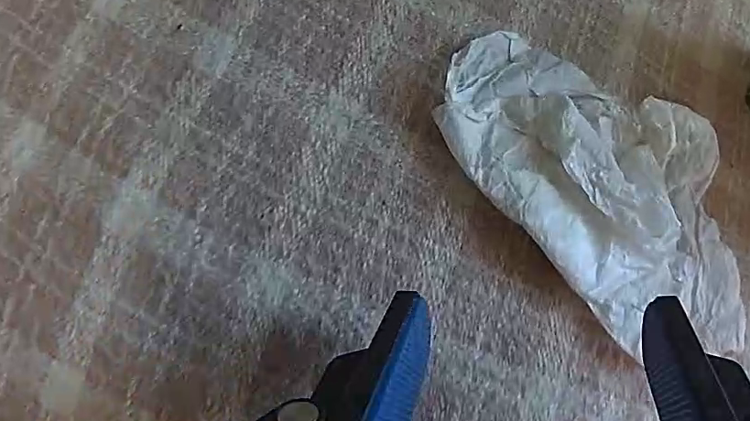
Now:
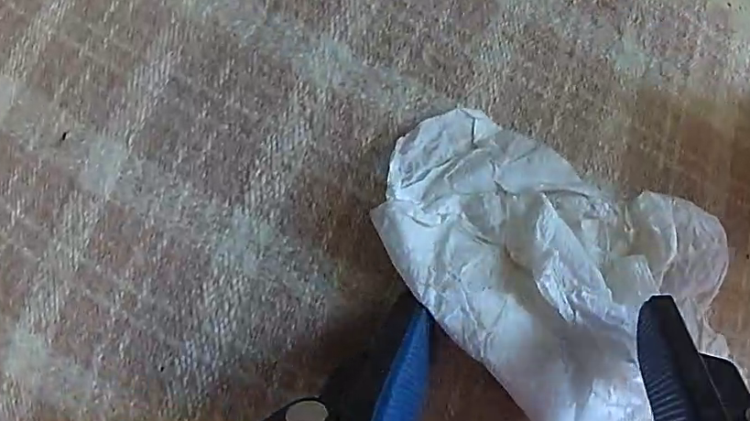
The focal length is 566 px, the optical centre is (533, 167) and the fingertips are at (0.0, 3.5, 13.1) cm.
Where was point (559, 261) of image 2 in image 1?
[581, 147]
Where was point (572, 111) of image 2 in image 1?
[592, 39]
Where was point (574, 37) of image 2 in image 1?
out of view
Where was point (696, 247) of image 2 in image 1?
[691, 141]
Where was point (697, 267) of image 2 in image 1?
[693, 158]
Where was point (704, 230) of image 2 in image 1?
[698, 128]
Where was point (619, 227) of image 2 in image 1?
[629, 124]
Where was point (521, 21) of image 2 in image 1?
out of view
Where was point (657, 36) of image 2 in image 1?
out of view
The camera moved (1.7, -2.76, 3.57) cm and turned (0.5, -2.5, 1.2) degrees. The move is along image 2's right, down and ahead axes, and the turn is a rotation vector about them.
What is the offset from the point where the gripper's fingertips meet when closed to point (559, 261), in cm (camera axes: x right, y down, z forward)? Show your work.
Same point in image 1: (581, 147)
Lens distortion: small
Corrected for the turn = (581, 147) rotated by (-0.5, 2.5, -1.2) degrees = (606, 151)
Parallax in y = 151 - 261 = -110 px
Pixels from centre = 151 - 167 = -16 px
Depth = (focal length * move down - pixels from centre * move ahead) / parallax = (566 * (-2.76) - (-16) * 3.57) / (-110) = (-1562.16 - (-57.12)) / (-110) = -1505.04 / (-110) = 13.7 cm
Right of the camera = (x - centre x) * depth / focal length = (559 - 533) * 13.7 / 566 = 0.6 cm
Down from the camera = (y - centre y) * depth / focal length = (261 - 167) * 13.7 / 566 = 2.3 cm
Offset = (right, down, depth) - fingertips = (0.6, 2.3, 13.7) - (0.0, 3.5, 13.1) = (0.6, -1.2, 0.6) cm
If I closed now, would that point be between the fingertips? maybe
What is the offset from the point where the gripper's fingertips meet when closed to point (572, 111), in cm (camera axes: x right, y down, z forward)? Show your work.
Same point in image 1: (592, 39)
Lens distortion: small
Corrected for the turn = (592, 39) rotated by (-0.5, 2.5, -1.2) degrees = (614, 42)
Parallax in y = 42 - 111 = -69 px
Pixels from centre = 42 - 167 = -125 px
Depth = (focal length * move down - pixels from centre * move ahead) / parallax = (566 * (-2.76) - (-125) * 3.57) / (-69) = (-1562.16 - (-446.25)) / (-69) = -1115.91 / (-69) = 16.2 cm
Right of the camera = (x - centre x) * depth / focal length = (572 - 533) * 16.2 / 566 = 1.1 cm
Down from the camera = (y - centre y) * depth / focal length = (111 - 167) * 16.2 / 566 = -1.6 cm
Offset = (right, down, depth) - fingertips = (1.1, -1.6, 16.2) - (0.0, 3.5, 13.1) = (1.1, -5.1, 3.1) cm
If I closed now, would that point be between the fingertips? no
